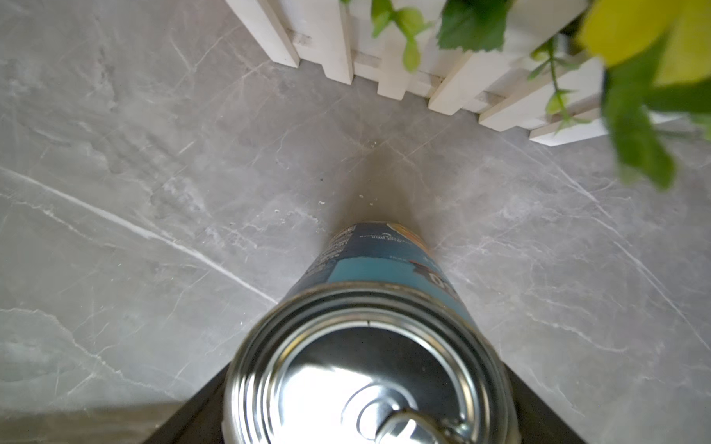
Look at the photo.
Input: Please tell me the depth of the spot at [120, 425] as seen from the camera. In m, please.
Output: About 0.223 m.
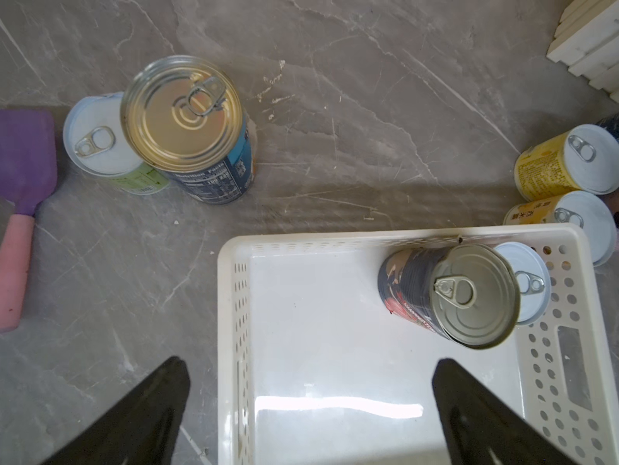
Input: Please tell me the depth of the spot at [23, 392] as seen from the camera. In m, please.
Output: About 0.249 m.
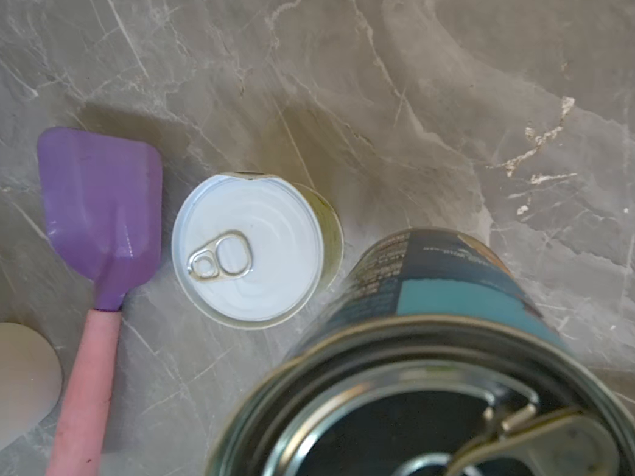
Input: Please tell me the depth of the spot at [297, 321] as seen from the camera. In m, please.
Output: About 0.280 m.
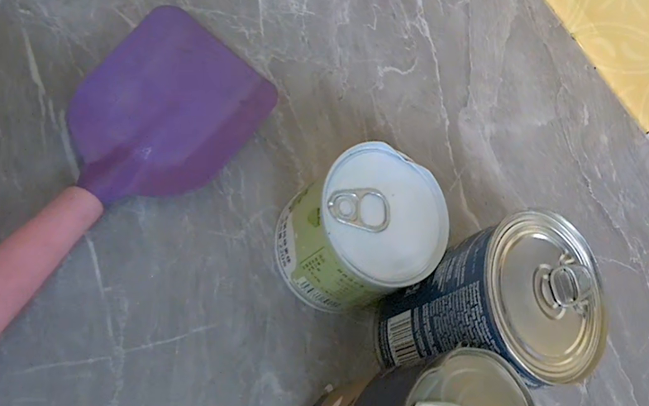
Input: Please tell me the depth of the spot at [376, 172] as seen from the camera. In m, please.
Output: About 0.307 m.
